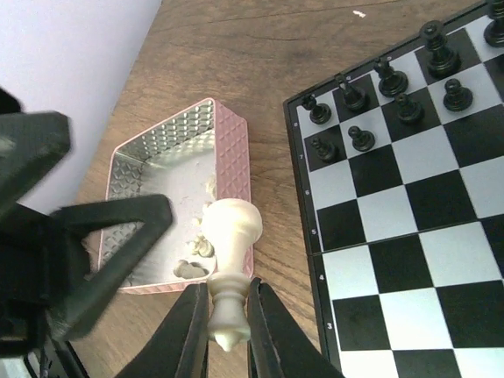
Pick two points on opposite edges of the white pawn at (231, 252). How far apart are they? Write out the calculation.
Physical size: about 4.1 cm
Opposite edges: (231, 199), (231, 349)
Size in pixels = 349 - 199 = 150 px
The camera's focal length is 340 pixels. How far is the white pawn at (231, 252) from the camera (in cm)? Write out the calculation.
Depth = focal length * physical size / size in pixels = 340 * 4.1 / 150 = 9.3 cm
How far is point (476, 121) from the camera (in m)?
0.205
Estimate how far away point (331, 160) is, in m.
0.262
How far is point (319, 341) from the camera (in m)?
0.243
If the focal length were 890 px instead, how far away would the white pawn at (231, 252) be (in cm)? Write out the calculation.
Depth = focal length * physical size / size in pixels = 890 * 4.1 / 150 = 24.3 cm
